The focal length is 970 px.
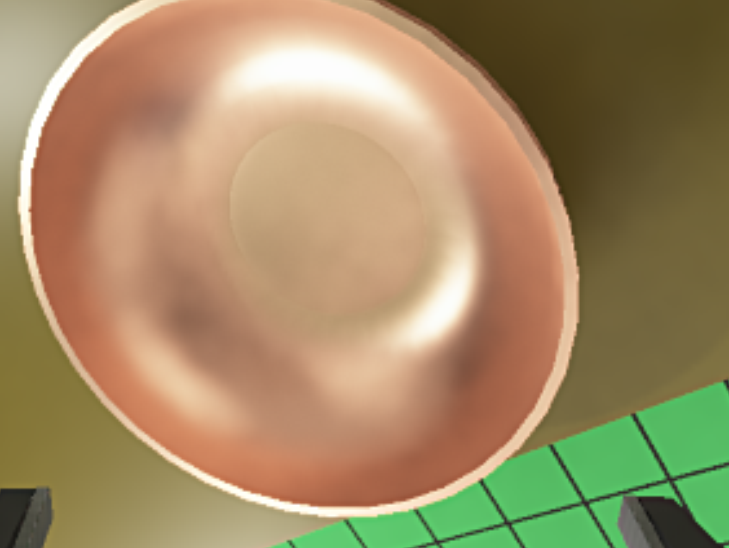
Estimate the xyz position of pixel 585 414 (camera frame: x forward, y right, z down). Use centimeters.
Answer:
(29.4, 6.6, 4.3)

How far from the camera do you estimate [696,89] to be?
0.246 m

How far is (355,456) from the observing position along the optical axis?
0.291 m

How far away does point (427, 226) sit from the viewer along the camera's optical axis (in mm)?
277

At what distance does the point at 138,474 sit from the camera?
36.1 centimetres

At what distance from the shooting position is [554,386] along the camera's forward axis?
0.241 metres

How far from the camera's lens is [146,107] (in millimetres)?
271

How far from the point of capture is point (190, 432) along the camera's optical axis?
0.296m

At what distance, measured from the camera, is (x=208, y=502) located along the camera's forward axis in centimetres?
35.6
